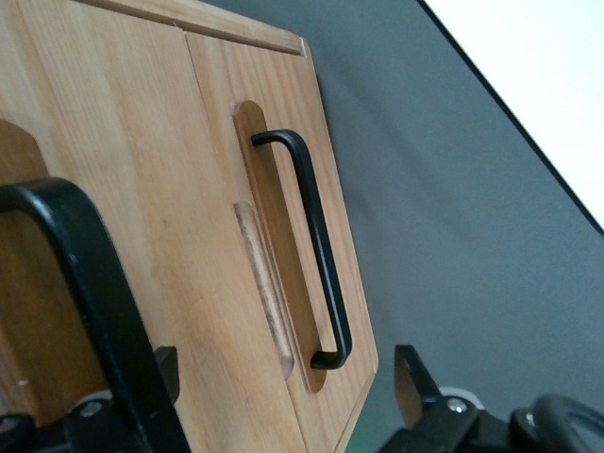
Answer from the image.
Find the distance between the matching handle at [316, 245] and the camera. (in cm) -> 23.3 cm.
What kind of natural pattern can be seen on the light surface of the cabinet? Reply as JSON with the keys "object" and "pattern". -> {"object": "cabinet", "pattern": "wood grain"}
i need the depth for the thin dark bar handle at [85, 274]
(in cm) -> 9.3 cm.
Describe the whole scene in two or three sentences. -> A pale wooden cabinet fills much of the left and middle of the view, with black handles mounted over darker, rounded wooden strips. Behind it is a plain grey surface, with a bright white area in the upper right corner. Dark mechanical parts with screws poke in along the bottom edge.
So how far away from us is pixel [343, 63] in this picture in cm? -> 31.9 cm.
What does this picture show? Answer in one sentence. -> A light wooden cabinet with black bar handles is seen at a tilt against a grey background, with black gripper parts at the bottom of the view.
